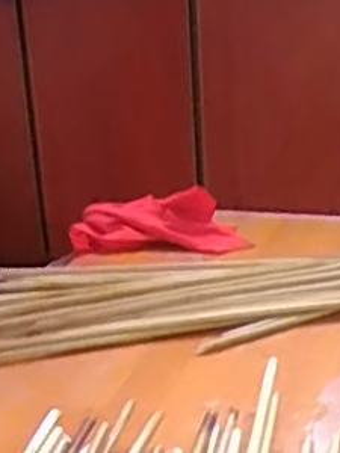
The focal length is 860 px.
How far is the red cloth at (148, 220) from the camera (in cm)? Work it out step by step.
Opposite edges: (69, 239), (249, 240)
True size ≈ 24.4 cm
Apparent size = √((249 - 69)² + (240 - 239)²) = 180 px
Depth = focal length × true size / apparent size = 860 × 24.4 / 180 = 116.6 cm
